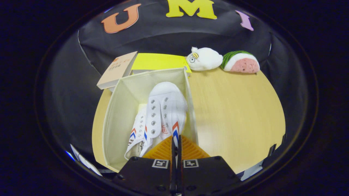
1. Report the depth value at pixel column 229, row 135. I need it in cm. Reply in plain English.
The depth is 23.8 centimeters.
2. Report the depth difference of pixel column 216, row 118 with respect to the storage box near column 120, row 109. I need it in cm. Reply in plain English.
By about 8.3 centimeters.
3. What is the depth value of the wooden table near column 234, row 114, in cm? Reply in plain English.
Close to 28.2 centimeters.
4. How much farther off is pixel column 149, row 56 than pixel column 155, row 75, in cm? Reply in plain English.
Just about 16.2 centimeters.
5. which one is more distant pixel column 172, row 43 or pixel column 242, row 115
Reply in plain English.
Pixel column 172, row 43 is the more distant one.
